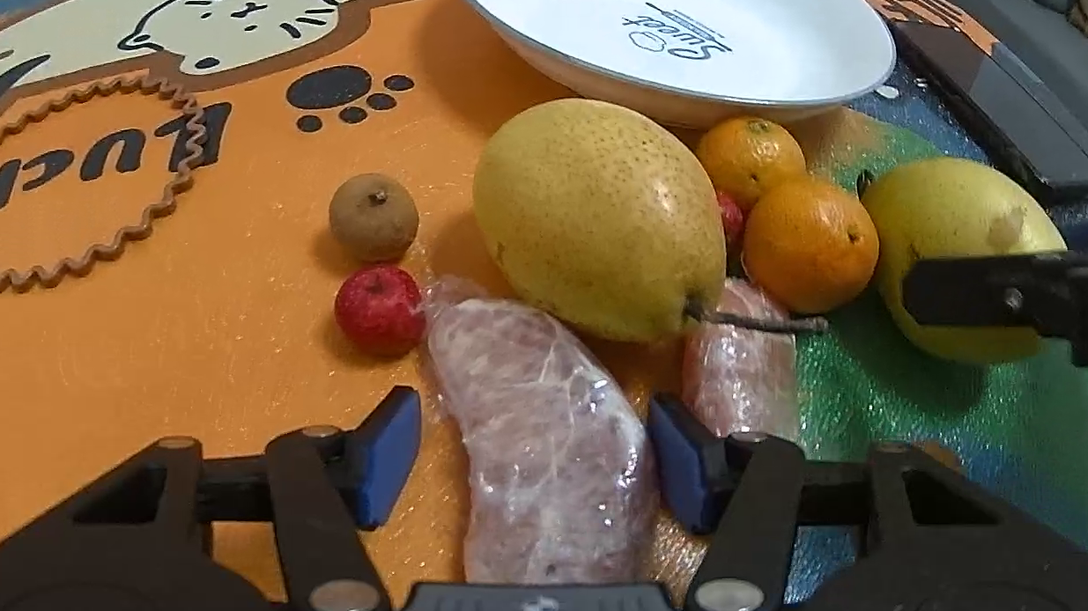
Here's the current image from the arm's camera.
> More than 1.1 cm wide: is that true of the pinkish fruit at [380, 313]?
Yep.
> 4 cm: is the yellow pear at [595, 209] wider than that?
Yep.
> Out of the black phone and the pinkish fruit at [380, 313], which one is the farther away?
I think the black phone.
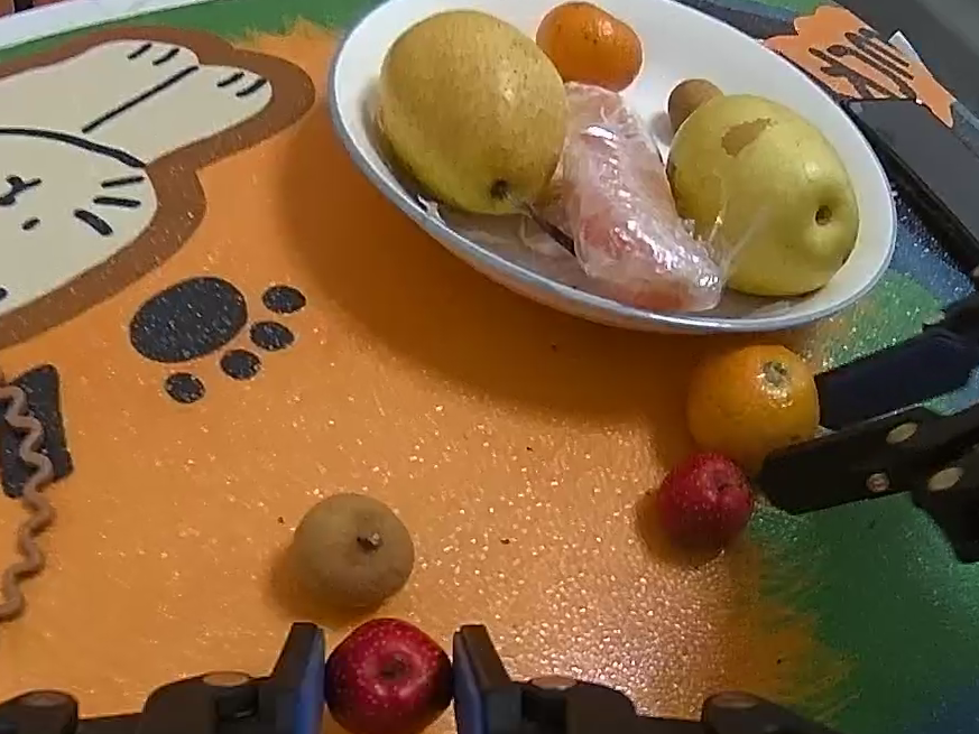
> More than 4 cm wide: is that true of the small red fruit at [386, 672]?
Nope.
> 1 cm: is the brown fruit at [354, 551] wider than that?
Yep.
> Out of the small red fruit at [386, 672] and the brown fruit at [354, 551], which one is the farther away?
I think the brown fruit.
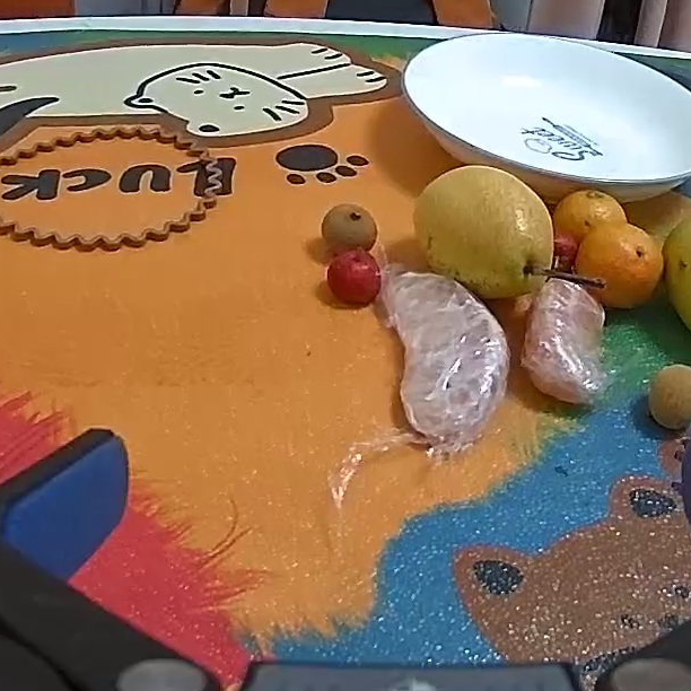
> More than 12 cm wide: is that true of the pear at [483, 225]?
Nope.
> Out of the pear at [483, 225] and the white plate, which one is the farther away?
I think the white plate.
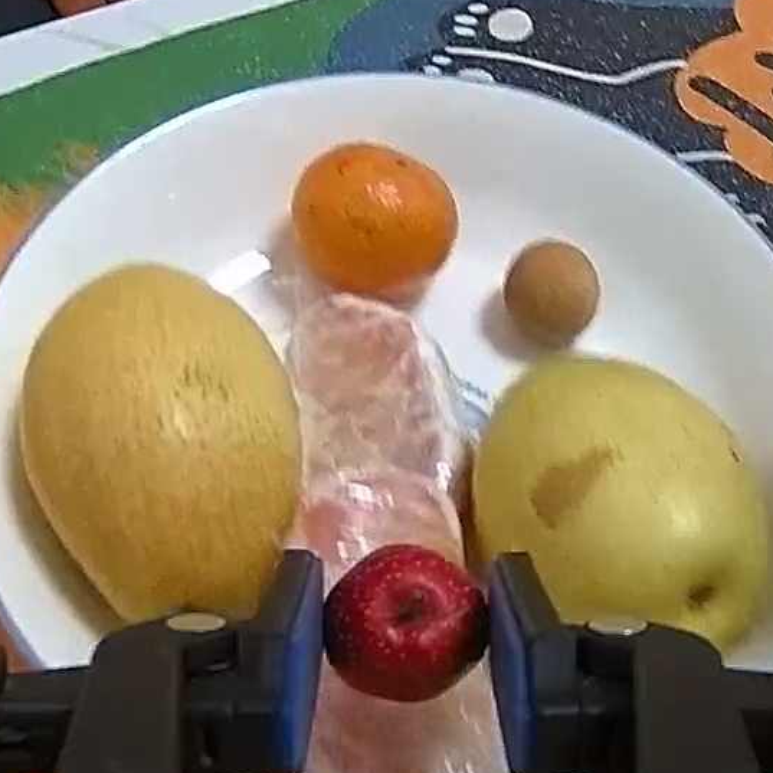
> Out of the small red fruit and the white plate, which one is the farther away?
I think the white plate.
